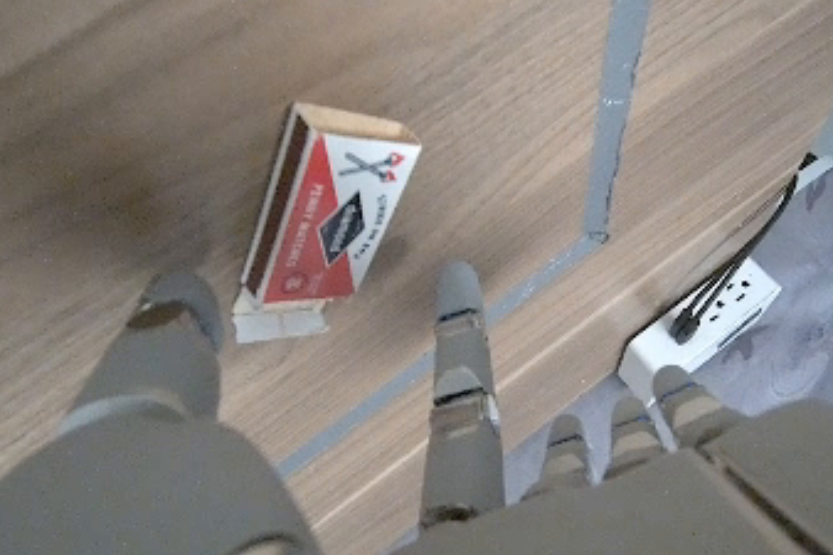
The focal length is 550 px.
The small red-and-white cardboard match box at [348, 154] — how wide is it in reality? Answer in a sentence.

To grasp the small red-and-white cardboard match box at [348, 154], the gripper must open about 3.6 centimeters.

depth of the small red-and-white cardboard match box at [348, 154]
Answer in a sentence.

Measured from the camera, the small red-and-white cardboard match box at [348, 154] is 14.3 centimeters away.

